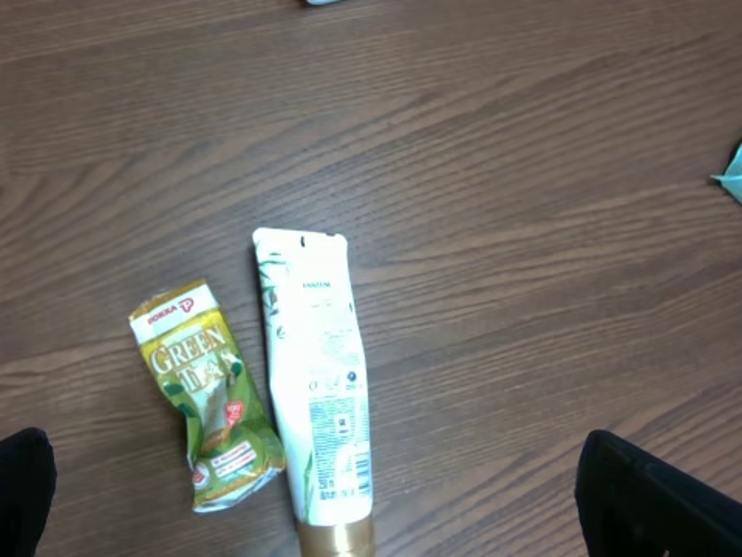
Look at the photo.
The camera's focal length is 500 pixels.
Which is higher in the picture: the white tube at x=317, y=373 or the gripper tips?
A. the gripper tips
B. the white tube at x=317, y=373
B
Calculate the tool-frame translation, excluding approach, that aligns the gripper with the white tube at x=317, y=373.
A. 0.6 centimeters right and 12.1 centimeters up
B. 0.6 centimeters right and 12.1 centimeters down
B
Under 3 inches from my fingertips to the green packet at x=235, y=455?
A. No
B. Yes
A
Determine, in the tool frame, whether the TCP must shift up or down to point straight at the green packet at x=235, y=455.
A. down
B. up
A
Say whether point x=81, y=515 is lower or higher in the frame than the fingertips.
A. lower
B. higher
A
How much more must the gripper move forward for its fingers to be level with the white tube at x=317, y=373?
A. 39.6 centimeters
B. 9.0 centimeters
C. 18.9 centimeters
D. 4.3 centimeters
C
